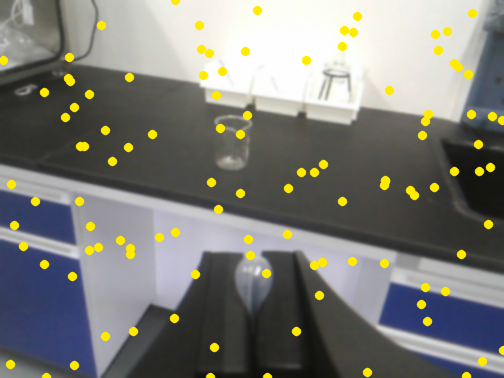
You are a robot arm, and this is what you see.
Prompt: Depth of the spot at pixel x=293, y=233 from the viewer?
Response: 0.692 metres

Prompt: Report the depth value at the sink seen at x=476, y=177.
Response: 1.071 metres

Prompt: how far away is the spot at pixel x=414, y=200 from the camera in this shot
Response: 0.759 metres

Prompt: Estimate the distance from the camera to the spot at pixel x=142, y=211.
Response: 1.163 metres

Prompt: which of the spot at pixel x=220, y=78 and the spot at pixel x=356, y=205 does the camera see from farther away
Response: The spot at pixel x=220, y=78

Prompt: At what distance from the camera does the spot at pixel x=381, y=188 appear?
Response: 0.791 metres

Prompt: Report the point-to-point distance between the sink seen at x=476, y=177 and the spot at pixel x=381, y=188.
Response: 0.451 metres

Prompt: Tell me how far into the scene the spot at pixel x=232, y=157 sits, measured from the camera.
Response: 0.795 metres

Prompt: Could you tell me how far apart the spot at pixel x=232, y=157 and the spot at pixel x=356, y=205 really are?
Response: 0.262 metres

